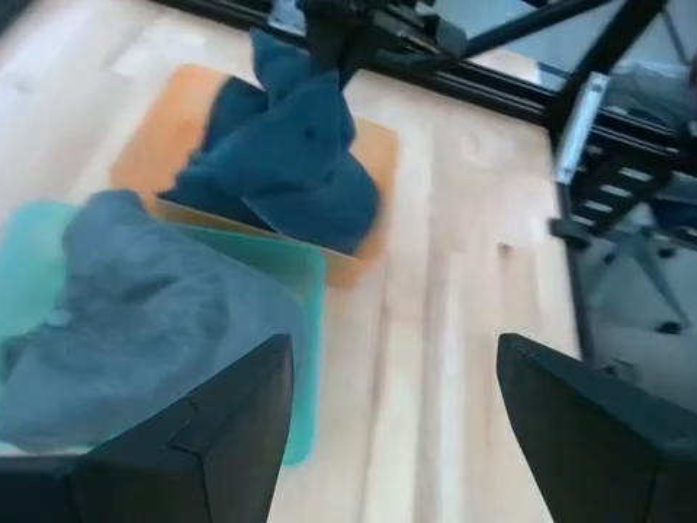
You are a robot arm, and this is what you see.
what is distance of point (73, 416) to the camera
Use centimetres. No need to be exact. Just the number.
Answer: 26
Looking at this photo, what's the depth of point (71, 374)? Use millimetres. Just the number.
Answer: 278
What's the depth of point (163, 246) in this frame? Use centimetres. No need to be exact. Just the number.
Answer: 34
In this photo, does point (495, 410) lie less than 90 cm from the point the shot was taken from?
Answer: yes
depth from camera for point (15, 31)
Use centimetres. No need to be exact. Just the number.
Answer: 55
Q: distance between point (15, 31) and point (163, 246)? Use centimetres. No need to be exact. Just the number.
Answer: 43
